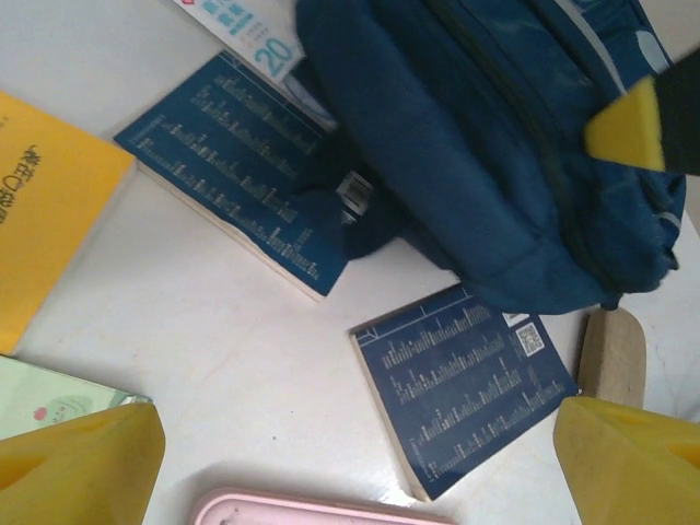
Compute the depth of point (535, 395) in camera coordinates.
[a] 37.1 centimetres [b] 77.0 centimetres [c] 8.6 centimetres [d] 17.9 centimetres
[a]

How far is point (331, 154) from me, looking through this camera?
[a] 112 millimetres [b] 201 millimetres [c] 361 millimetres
[c]

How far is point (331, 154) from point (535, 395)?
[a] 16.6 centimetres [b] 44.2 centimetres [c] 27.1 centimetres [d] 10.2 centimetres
[c]

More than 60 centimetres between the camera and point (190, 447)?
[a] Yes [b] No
[b]

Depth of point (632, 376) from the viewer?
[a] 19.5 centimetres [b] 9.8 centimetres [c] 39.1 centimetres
[c]

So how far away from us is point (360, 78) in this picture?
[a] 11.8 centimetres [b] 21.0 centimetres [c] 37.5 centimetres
[b]

